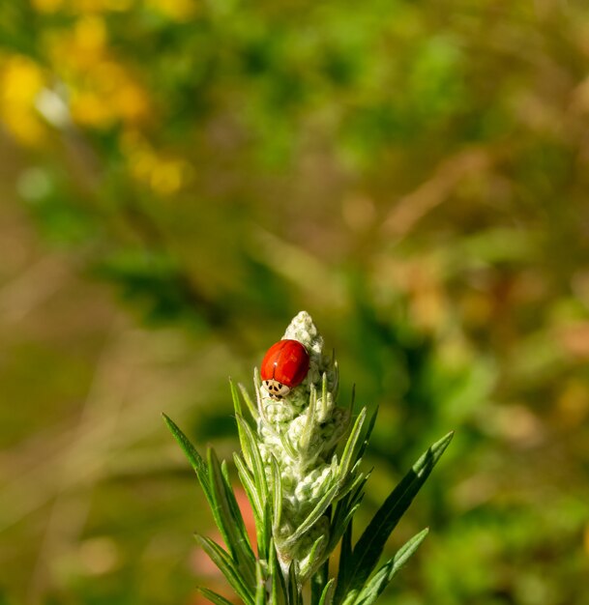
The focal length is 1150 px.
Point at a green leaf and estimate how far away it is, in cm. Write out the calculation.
Position in the image: (389, 520)
Edges: (335, 601), (449, 433)
Size in pixels = sqrt((449 - 335)^2 + (601 - 433)^2) = 203 px
Actual size: about 2.3 cm
Depth = focal length * actual size / size in pixels = 1150 * 2.3 / 203 = 13.0 cm
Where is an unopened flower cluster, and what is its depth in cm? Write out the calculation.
Position in the image: (303, 446)
Edges: (299, 572), (307, 313)
Size in pixels = sqrt((307 - 299)^2 + (572 - 313)^2) = 259 px
Actual size: about 2.8 cm
Depth = focal length * actual size / size in pixels = 1150 * 2.8 / 259 = 12.4 cm
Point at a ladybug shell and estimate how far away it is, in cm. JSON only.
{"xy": [285, 363], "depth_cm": 12.1}
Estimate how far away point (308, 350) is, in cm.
12.4
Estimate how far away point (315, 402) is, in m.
0.12
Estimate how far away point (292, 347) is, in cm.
12.1
